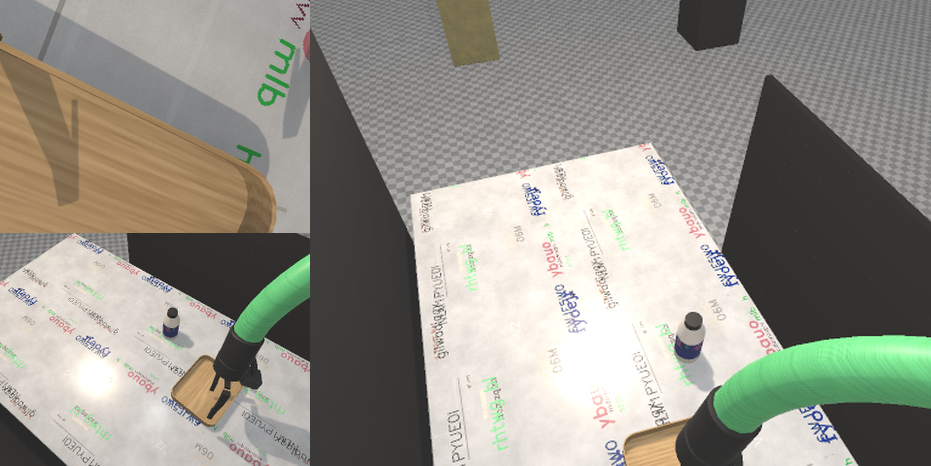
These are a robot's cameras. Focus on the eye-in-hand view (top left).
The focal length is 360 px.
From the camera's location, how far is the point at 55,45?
0.459 ft

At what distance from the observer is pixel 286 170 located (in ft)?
0.555

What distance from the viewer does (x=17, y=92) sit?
135mm

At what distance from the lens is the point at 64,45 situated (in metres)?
0.141

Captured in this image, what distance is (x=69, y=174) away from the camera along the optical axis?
0.464 ft

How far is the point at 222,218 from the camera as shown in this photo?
6.27 inches

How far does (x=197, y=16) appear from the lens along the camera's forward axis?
15.2cm

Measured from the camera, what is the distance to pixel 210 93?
15.7cm

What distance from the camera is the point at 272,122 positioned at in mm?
165
